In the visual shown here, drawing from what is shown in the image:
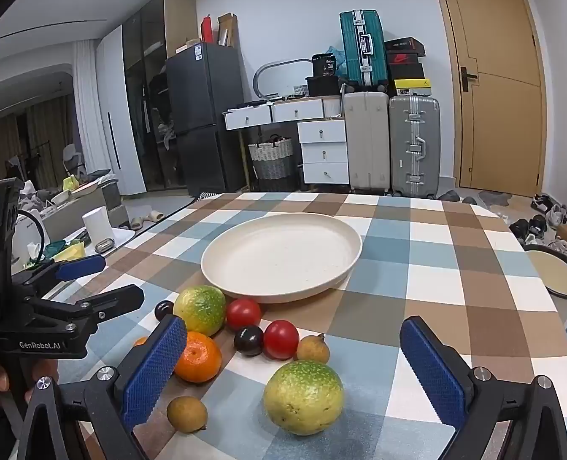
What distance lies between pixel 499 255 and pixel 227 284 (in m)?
0.365

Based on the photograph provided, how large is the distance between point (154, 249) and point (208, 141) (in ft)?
6.355

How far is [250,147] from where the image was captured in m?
2.030

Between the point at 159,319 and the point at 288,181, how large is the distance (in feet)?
6.201

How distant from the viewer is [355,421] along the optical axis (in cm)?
13.2

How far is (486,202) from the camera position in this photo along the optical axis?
4.921ft

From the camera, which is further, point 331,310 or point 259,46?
point 259,46

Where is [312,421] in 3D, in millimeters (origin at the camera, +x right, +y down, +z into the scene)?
(15, 102, 110)

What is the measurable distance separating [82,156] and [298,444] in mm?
4247

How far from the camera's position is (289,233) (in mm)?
392

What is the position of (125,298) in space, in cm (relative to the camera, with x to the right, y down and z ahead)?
(-11.3, 4.7, 15.5)

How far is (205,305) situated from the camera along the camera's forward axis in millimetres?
209

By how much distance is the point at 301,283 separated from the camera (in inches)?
10.93

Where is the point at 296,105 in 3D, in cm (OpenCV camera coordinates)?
(8.9, -90.1, 172.1)

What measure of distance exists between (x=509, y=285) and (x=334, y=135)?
5.478ft

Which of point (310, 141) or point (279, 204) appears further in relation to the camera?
point (310, 141)

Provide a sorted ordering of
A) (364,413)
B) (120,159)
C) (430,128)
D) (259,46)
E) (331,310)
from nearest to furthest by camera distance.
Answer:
(364,413)
(331,310)
(430,128)
(259,46)
(120,159)

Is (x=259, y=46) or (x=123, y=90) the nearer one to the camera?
(x=259, y=46)

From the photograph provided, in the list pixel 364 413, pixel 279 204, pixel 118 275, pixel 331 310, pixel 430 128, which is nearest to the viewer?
pixel 364 413

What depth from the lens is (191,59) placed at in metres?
1.797

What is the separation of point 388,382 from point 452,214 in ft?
1.164

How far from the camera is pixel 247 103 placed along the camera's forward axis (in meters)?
1.919

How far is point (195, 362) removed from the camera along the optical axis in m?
0.166
